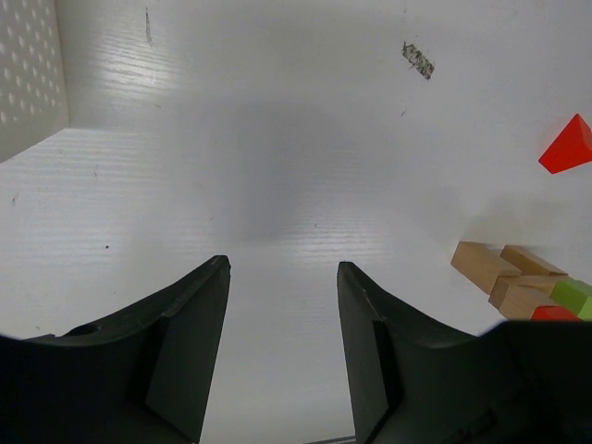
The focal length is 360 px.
whats closer to the camera the spot at pixel [541, 115] or the spot at pixel [217, 21]
the spot at pixel [217, 21]
whats closer to the camera the spot at pixel [539, 221] or the spot at pixel [367, 222]
the spot at pixel [367, 222]
whats closer to the camera the spot at pixel [251, 409] or the spot at pixel [163, 397]
the spot at pixel [163, 397]
From the camera, how far is the spot at pixel [528, 210]? Round it.
33 cm
What's the distance between the spot at pixel [367, 222] and the spot at pixel [541, 115]? Round it.
17 cm
